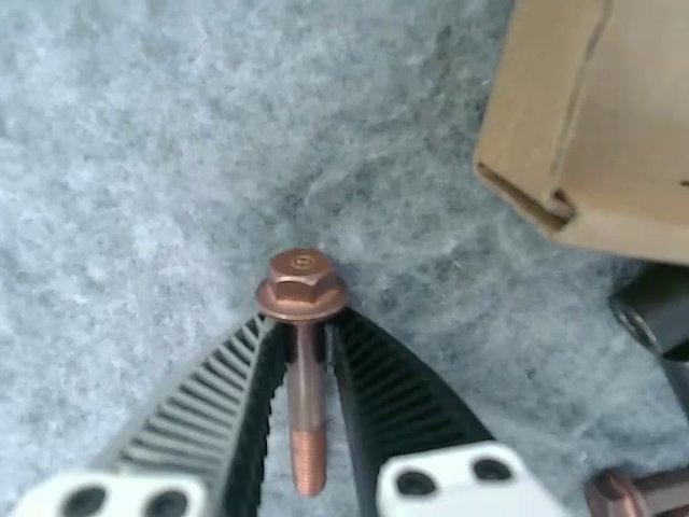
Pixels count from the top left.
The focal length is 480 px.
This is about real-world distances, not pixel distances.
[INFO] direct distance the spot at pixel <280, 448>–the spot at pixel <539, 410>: 7 centimeters
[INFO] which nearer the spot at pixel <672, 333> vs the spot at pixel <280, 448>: the spot at pixel <672, 333>
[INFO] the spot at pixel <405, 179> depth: 11 centimeters
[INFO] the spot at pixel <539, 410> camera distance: 13 centimeters
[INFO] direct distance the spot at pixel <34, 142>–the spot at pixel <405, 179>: 8 centimeters
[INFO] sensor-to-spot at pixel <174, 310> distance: 12 centimeters
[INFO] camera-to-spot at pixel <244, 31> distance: 9 centimeters
